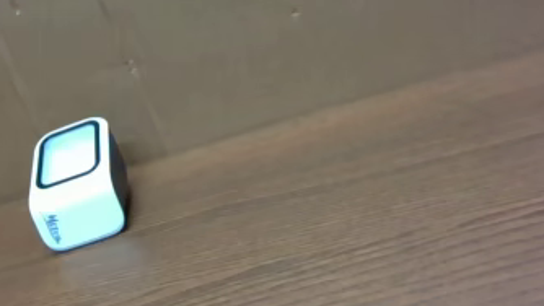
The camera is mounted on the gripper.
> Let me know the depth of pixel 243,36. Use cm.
It's about 59.7 cm away.
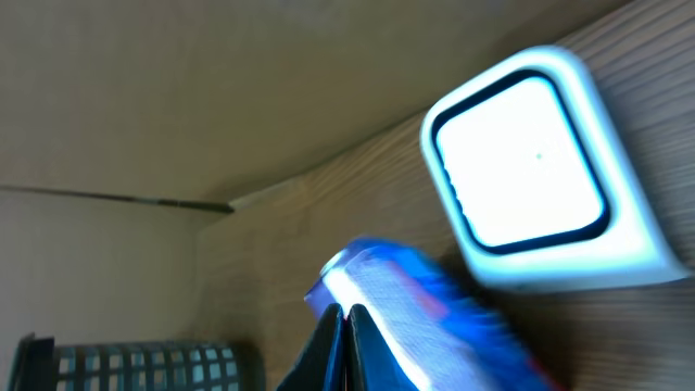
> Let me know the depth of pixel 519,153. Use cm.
It's about 17.5 cm away.
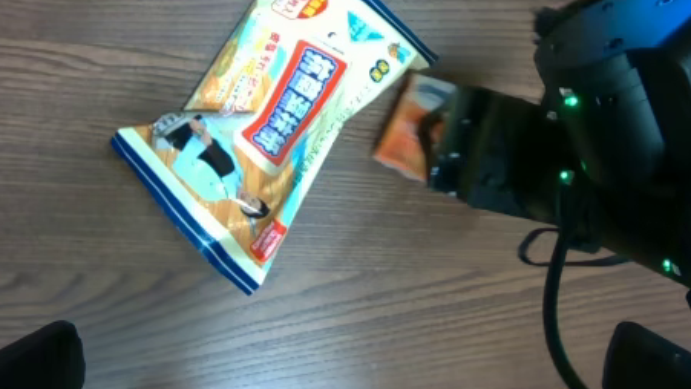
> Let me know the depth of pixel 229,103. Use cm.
It's about 34.7 cm away.
